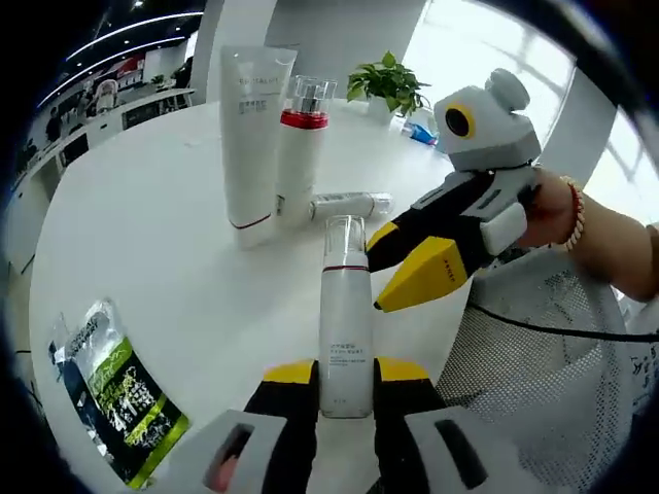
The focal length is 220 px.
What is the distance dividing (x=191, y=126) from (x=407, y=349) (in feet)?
2.391

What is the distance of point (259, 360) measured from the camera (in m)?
0.145

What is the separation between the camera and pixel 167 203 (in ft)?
0.731

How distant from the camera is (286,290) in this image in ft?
0.631

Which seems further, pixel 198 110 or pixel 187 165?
pixel 198 110

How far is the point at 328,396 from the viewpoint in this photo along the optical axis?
0.090 metres

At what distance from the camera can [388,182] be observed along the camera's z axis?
39.6cm

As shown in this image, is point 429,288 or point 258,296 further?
point 258,296

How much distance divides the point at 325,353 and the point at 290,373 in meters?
0.021

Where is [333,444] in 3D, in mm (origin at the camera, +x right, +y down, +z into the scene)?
(-5, 132, 115)

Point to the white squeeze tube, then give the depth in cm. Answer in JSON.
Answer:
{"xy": [251, 134], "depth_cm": 12.8}

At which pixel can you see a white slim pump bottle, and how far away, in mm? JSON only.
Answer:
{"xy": [346, 340], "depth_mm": 101}

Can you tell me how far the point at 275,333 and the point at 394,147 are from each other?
2.103 ft

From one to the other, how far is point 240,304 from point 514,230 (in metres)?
0.207

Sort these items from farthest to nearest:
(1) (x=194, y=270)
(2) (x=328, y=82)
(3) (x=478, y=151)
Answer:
(1) (x=194, y=270), (2) (x=328, y=82), (3) (x=478, y=151)

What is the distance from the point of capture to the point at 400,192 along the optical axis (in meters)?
0.379

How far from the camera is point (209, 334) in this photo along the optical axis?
5.71 inches

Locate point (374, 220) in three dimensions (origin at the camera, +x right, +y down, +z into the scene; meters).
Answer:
(0.048, -0.055, 0.295)

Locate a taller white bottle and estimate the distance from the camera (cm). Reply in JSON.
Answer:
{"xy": [296, 160], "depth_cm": 17.9}

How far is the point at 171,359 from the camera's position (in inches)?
4.72
